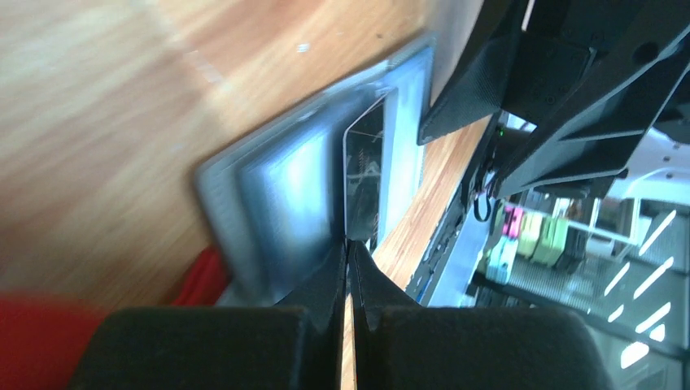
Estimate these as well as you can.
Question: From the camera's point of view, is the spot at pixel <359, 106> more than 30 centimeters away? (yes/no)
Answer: no

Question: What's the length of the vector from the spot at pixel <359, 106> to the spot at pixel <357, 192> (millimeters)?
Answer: 35 millimeters

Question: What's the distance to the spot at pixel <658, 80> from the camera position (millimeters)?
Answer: It's about 158 millimeters away.

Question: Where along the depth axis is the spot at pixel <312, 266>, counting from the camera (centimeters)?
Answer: Close to 13.3 centimeters.

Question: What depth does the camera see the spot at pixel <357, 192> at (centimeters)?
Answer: Close to 14.6 centimeters.

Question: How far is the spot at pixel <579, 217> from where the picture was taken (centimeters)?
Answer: Close to 418.2 centimeters.

